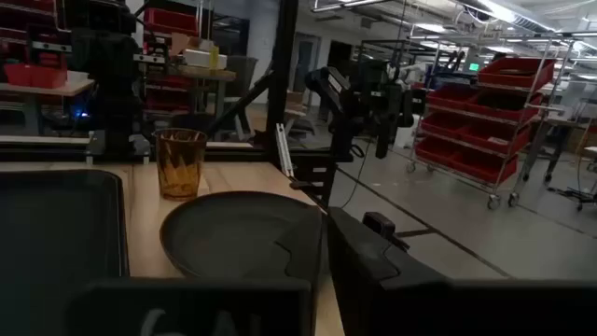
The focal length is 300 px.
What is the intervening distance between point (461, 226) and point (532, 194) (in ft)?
7.084

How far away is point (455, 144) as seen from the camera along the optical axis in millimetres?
3864

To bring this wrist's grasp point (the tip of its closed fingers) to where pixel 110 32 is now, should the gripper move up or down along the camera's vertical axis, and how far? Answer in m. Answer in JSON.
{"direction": "up", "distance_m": 0.241}

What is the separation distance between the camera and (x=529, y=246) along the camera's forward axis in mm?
2877

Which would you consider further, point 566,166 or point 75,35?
point 566,166

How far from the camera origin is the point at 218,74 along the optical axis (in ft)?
7.836

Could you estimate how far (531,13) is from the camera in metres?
4.773

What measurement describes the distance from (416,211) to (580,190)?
10.405ft

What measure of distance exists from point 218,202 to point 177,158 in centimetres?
10.5

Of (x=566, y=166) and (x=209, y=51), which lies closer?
(x=209, y=51)

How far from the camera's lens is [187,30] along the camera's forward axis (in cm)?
389.2

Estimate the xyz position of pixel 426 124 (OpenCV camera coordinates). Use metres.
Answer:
(1.660, -0.609, 3.965)

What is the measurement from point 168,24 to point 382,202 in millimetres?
3369

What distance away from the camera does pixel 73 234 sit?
1.299 ft

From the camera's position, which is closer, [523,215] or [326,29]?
[523,215]

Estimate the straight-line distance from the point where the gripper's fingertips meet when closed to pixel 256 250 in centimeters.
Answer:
34.0

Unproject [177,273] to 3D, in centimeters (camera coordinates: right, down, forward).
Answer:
(-14.8, 12.4, 36.1)

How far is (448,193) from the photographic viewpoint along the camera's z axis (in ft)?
12.933

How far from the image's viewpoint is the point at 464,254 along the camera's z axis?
2577mm

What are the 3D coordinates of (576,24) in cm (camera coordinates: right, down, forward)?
(428.0, -227.1, 466.0)

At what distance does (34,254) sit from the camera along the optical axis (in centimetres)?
35.0

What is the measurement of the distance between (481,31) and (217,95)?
506.7cm

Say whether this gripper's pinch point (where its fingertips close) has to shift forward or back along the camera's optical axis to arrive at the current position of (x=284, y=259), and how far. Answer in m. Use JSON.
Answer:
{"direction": "back", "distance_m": 0.044}

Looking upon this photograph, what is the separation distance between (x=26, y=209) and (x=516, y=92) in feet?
13.896

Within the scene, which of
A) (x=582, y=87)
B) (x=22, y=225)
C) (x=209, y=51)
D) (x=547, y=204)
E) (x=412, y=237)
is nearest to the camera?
(x=22, y=225)

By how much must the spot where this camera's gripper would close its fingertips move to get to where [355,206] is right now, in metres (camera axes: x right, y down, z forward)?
(0.559, 0.351, 3.014)

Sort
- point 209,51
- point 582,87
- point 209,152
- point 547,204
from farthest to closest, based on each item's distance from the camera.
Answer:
point 582,87 > point 547,204 > point 209,51 > point 209,152
